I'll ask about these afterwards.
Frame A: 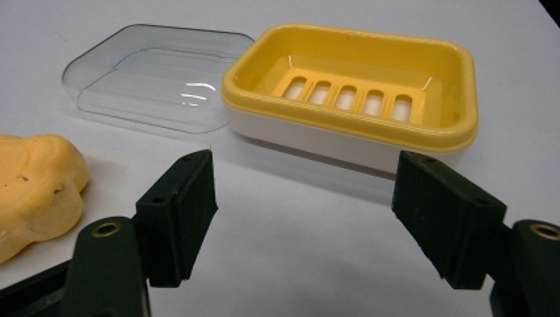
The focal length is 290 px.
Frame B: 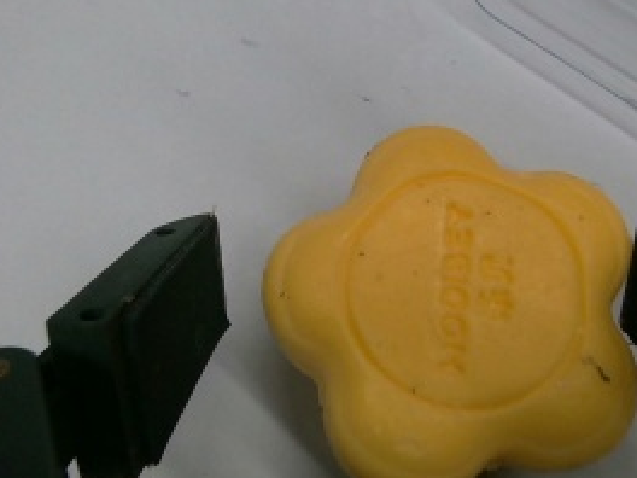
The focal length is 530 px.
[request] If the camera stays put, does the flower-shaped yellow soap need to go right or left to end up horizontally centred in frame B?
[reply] Left
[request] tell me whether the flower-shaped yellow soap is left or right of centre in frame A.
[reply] Left
